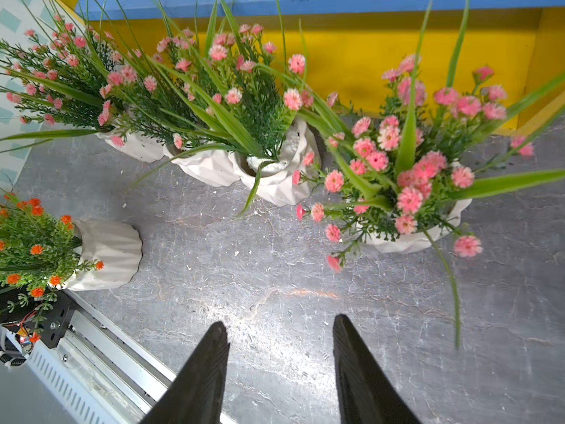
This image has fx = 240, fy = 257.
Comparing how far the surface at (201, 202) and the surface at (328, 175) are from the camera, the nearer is the surface at (328, 175).
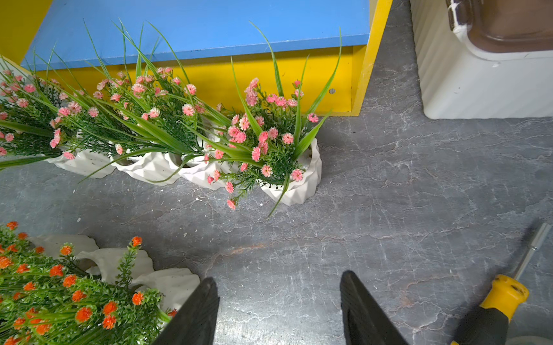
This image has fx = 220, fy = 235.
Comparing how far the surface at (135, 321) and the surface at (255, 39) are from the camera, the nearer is the surface at (135, 321).
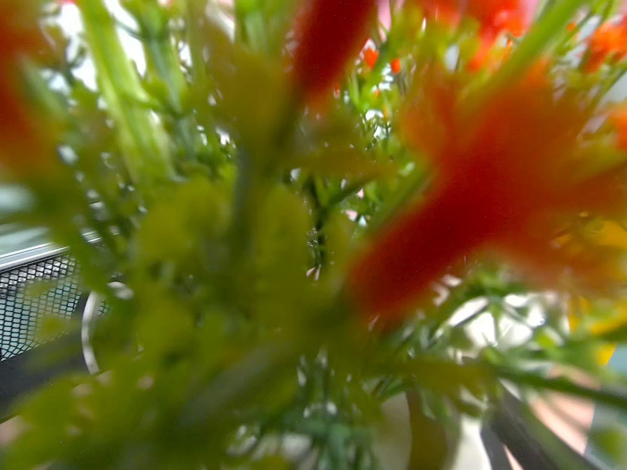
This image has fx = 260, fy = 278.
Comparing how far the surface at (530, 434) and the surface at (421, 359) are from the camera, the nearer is the surface at (530, 434).
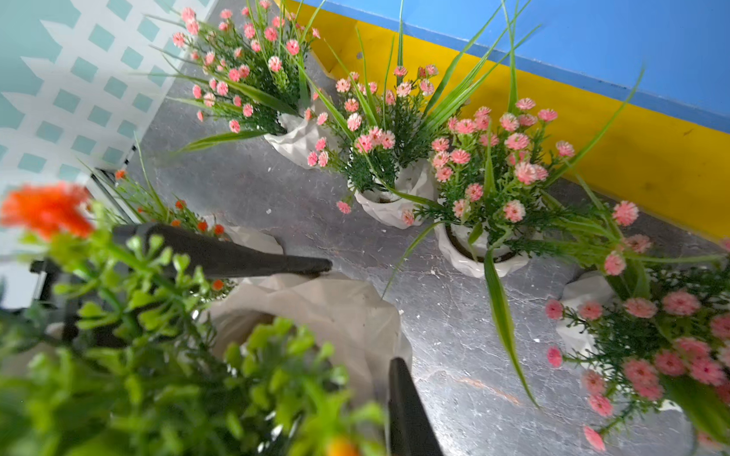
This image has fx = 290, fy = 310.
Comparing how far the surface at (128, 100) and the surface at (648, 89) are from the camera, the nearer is the surface at (648, 89).
